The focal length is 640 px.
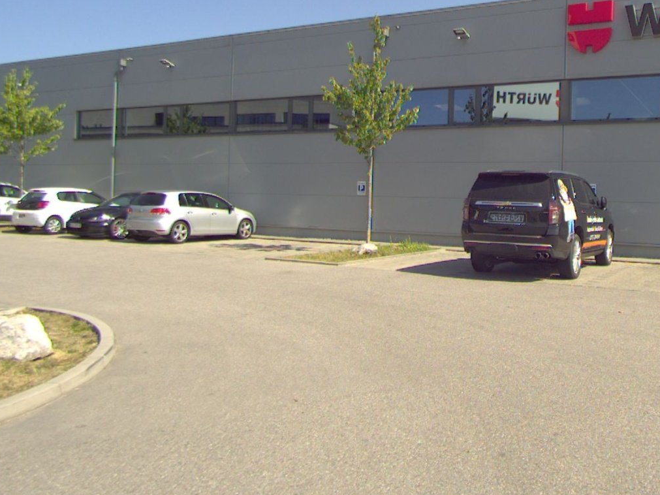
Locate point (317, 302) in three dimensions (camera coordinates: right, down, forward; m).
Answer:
(-0.14, 0.70, 8.74)

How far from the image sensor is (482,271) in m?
11.6

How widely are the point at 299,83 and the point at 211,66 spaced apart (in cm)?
408

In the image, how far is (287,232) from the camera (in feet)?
70.1

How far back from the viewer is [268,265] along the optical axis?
12.7 m

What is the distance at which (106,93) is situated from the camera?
26976 millimetres

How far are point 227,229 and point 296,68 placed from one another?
553cm

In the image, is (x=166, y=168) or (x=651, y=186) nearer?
(x=651, y=186)

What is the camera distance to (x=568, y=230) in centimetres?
1122

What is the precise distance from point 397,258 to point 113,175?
16.5 meters

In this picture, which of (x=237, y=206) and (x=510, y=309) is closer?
(x=510, y=309)

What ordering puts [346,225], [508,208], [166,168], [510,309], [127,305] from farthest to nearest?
[166,168], [346,225], [508,208], [127,305], [510,309]

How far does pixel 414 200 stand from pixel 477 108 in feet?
13.1

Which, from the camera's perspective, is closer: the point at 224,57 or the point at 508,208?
the point at 508,208

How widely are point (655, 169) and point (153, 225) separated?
13382 millimetres

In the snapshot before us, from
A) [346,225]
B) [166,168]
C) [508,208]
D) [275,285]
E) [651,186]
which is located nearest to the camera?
[275,285]

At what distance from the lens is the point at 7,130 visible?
76.7ft

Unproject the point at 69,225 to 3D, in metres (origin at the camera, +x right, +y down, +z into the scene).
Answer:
(-7.57, -0.67, 20.52)

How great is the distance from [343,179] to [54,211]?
30.9ft

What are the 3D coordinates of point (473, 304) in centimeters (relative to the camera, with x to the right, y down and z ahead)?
(192, 74, 850)

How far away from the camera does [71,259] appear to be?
1383 centimetres

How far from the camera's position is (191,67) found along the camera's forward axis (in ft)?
79.5

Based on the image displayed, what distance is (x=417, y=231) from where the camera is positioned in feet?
62.7
